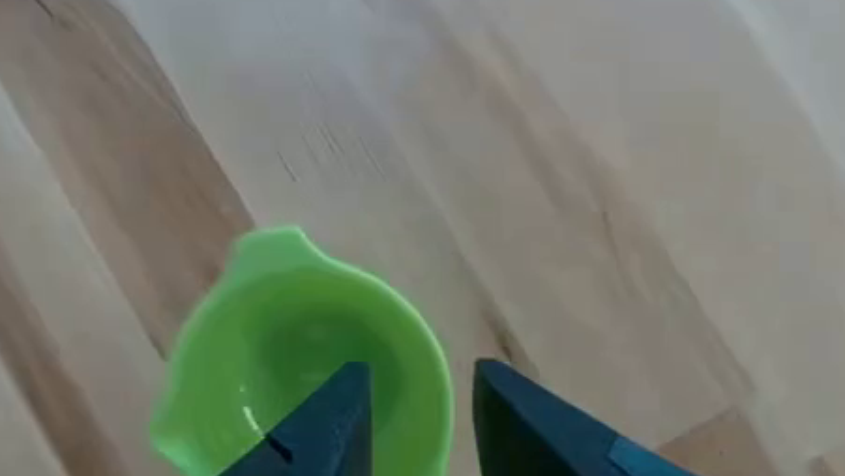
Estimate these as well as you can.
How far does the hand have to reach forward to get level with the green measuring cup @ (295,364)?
Around 0.045 m to go.
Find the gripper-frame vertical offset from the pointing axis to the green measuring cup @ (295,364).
It's 0.020 m down.
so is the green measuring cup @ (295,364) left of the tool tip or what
yep
